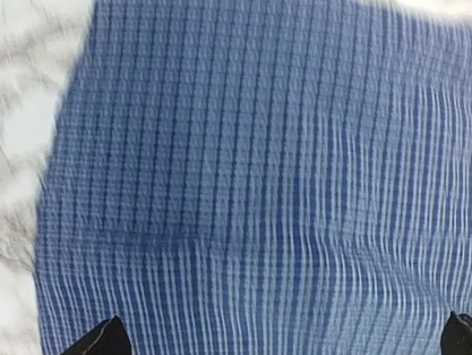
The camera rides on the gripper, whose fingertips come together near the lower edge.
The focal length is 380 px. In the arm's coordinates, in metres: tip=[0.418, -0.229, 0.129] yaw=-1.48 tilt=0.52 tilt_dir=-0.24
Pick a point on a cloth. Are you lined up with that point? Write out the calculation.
Cloth: at (293, 175)
Going straight down, the gripper lands at: (248, 253)
Gap right in the image ≈ 0.027 m
Gap up in the image ≈ 0.045 m
Image right, in the arm's axes = (cos(yaw), sin(yaw)) = (cos(-1.48), sin(-1.48)) = (0.091, -0.996)
Image up, in the arm's axes = (-sin(yaw), cos(yaw)) = (0.996, 0.091)
Move = gap right * image right + gap up * image up = 0.027 * (0.091, -0.996) + 0.045 * (0.996, 0.091) = (0.047, -0.023) m
New position = tip + move = (0.418, -0.229) + (0.047, -0.023) = (0.465, -0.252) m
Distance to move = sqrt(0.047^2 + (-0.023)^2) = 0.052 m
Lined up (within 0.02 m)? 0.052 >= 0.02, so no
